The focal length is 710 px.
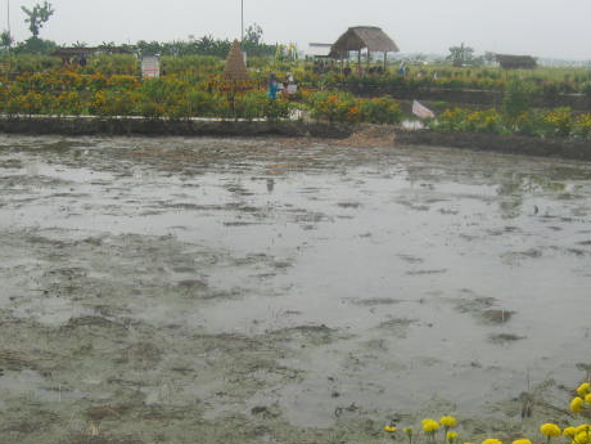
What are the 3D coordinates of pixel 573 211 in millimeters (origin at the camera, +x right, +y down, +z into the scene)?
(3685, -137, 9331)

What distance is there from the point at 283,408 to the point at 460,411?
1029 millimetres

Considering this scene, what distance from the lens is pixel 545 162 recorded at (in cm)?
1332

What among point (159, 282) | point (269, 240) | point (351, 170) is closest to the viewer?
point (159, 282)

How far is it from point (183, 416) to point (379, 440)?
110cm

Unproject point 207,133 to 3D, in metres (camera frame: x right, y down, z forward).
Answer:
(-2.03, -2.05, 16.36)

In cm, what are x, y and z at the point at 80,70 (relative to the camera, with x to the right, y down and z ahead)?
(-812, -572, 2683)

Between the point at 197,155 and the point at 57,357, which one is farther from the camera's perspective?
the point at 197,155

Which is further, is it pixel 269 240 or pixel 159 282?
pixel 269 240

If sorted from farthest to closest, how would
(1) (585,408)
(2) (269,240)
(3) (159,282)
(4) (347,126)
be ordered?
1. (4) (347,126)
2. (2) (269,240)
3. (3) (159,282)
4. (1) (585,408)

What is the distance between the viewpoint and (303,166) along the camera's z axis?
1251 centimetres

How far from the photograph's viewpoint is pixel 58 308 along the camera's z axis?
558 centimetres

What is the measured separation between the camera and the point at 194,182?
10.9 m

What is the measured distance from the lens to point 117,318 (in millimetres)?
5409

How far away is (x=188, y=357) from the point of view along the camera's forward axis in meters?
4.77

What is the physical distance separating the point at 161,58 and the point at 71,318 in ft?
99.3

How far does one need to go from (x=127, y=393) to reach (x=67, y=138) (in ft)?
40.6

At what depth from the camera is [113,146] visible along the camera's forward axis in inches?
572

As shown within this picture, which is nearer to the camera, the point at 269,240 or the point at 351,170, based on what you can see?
the point at 269,240

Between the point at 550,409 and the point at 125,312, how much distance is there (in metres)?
3.17

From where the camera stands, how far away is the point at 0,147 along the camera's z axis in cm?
1417

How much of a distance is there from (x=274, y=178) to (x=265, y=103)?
20.0ft

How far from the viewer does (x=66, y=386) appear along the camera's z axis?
4319 mm
